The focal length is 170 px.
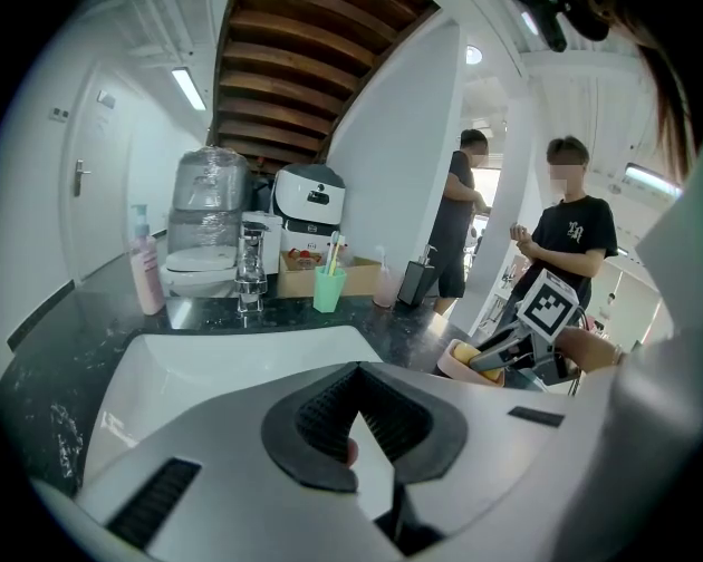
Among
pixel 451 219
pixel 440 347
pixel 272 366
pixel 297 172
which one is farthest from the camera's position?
pixel 297 172

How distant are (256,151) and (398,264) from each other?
215.3 cm

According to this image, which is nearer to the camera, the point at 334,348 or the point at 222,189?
the point at 334,348

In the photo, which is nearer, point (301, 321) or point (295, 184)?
point (301, 321)

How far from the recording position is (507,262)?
3.607ft

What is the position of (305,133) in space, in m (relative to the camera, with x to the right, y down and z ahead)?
(-0.533, -1.678, 1.511)

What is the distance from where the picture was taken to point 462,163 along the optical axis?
748mm

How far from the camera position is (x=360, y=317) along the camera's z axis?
391mm

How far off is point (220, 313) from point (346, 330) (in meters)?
0.260

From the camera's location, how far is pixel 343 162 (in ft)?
4.993

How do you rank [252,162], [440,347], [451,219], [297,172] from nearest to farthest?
[440,347] < [451,219] < [297,172] < [252,162]

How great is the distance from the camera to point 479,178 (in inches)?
142.53

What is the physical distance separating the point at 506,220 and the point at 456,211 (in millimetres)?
653

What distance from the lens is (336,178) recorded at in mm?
1179

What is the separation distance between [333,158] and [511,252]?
2.089 m

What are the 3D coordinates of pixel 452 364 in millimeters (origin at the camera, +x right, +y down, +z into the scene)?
(176, 147, 252)

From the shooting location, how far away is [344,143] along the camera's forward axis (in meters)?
1.518

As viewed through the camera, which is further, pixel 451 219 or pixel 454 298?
pixel 454 298

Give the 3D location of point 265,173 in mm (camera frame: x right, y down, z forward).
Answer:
(-1150, -1423, 1868)

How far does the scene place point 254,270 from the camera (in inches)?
11.15

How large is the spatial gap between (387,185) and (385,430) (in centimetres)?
117.6

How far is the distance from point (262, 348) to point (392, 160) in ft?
3.984

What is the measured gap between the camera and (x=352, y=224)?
1.356 meters
